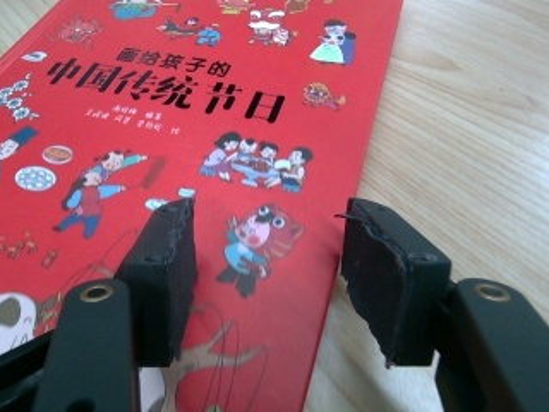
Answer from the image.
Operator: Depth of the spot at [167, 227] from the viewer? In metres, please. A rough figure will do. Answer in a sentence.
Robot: From where the picture was taken, the spot at [167, 227] is about 0.08 m away.
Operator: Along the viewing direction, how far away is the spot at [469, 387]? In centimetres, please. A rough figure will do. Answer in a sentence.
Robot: The spot at [469, 387] lies at roughly 6 cm from the camera.
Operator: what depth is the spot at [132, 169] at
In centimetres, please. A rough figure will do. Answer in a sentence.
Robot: The depth of the spot at [132, 169] is 13 cm.
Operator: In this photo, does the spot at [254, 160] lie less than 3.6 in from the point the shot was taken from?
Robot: No.
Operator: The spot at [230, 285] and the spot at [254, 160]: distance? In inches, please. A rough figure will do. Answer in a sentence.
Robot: The direct distance between the spot at [230, 285] and the spot at [254, 160] works out to 2 in.
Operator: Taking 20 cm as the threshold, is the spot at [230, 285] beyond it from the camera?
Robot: No.
